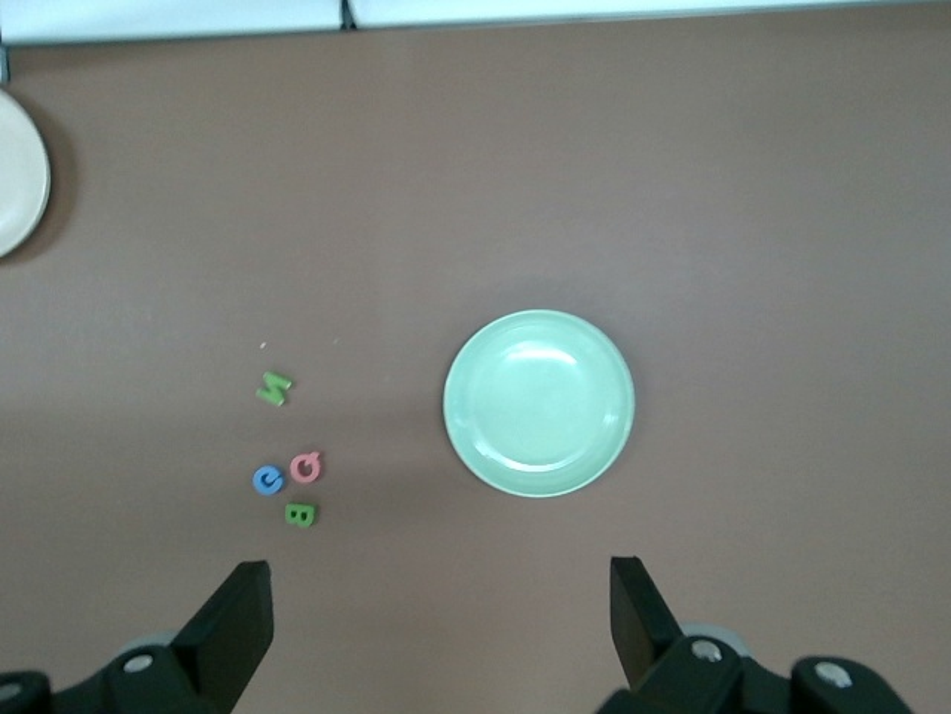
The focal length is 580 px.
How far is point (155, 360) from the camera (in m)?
0.643
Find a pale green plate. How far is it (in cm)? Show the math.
Position in the image: (540, 387)
Edges: (445, 403), (633, 403)
Apparent span = 633 − 445 = 188 px
Physical span ≈ 19.8 cm
Depth = focal length × physical span / apparent span = 580 × 19.8 / 188 = 61.1 cm
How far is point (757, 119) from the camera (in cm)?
61.1
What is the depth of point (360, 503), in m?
0.640
